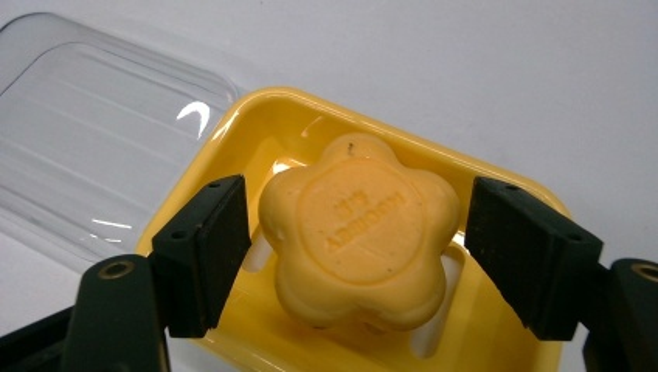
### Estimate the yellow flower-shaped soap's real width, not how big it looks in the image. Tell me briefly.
In reality, the yellow flower-shaped soap is 57 millimeters wide.

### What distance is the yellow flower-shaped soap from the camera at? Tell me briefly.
From where the picture was taken, the yellow flower-shaped soap is about 99 millimeters away.

